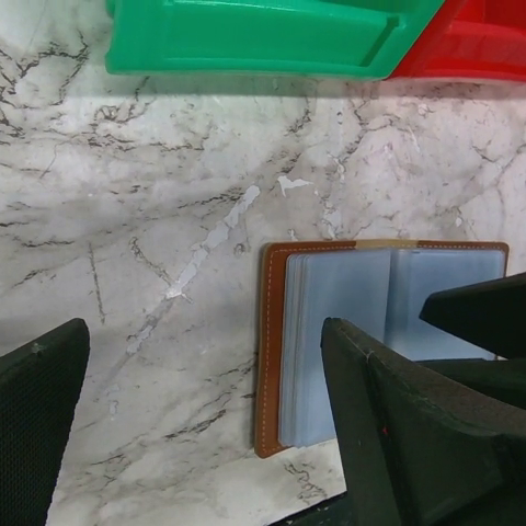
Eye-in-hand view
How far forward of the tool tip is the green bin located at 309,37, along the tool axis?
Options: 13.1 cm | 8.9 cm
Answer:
8.9 cm
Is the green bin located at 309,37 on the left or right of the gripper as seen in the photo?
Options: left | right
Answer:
right
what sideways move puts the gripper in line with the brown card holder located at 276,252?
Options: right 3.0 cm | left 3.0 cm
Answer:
right 3.0 cm
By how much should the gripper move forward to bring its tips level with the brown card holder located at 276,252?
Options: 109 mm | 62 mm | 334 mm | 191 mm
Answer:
62 mm
